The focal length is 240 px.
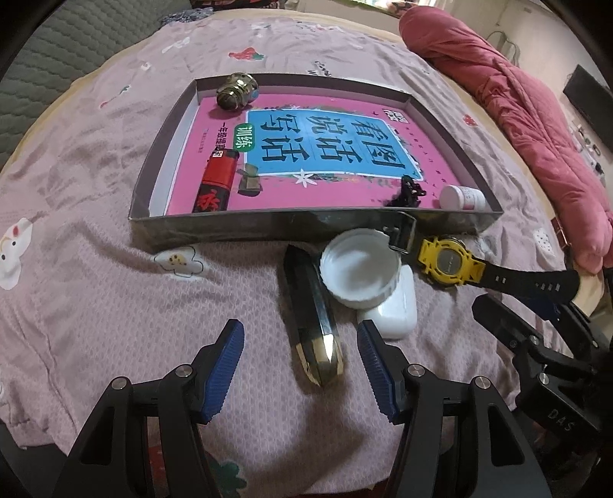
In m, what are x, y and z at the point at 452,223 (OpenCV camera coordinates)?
(0.121, -0.032, 0.162)

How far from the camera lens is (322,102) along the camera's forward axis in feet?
0.809

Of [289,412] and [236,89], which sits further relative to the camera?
[236,89]

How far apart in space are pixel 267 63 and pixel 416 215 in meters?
0.384

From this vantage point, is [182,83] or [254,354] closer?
[254,354]

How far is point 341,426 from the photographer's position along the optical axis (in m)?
0.114

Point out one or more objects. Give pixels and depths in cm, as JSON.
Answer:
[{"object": "yellow watch", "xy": [448, 261], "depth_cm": 16.5}, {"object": "white case", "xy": [395, 310], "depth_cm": 14.2}, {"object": "dark faceted bar", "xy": [312, 318], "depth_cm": 12.8}, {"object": "grey tray", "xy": [268, 226], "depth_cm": 13.5}, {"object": "pink bedsheet", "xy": [115, 307], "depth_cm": 11.3}, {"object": "white cap", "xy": [360, 268], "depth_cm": 14.6}]

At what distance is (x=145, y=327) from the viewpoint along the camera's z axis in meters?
0.115

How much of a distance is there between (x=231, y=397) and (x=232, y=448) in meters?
0.033

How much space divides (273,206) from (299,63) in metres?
0.367

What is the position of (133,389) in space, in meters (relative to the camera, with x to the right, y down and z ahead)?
(-0.062, 0.046, 0.060)

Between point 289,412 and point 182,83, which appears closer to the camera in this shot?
point 289,412

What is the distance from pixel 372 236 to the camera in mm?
146

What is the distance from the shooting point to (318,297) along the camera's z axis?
13.4 cm

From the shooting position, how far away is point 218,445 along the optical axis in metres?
0.098

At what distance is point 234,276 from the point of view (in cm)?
14.7

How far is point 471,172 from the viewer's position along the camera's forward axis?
197 mm

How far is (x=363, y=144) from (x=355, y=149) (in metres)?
0.017
